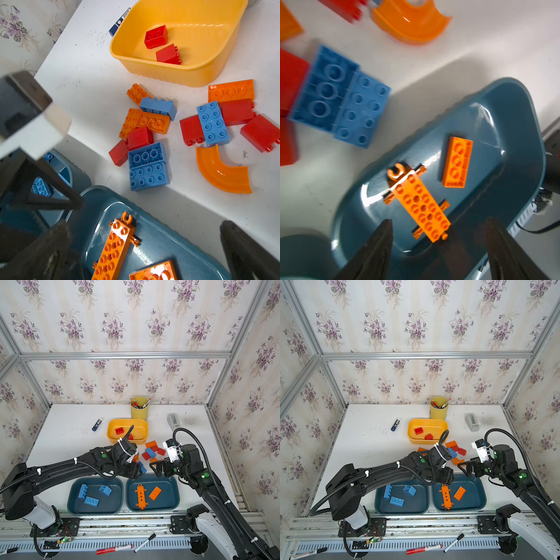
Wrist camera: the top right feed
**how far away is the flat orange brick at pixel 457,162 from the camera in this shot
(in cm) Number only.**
21.5

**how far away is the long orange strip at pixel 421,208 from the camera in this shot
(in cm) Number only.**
19.8

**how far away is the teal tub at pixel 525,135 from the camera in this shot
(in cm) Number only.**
20.6

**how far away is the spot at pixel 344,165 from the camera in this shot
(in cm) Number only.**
18.1

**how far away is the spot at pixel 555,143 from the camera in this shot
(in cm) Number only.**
29.6

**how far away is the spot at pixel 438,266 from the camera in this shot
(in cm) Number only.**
19.6

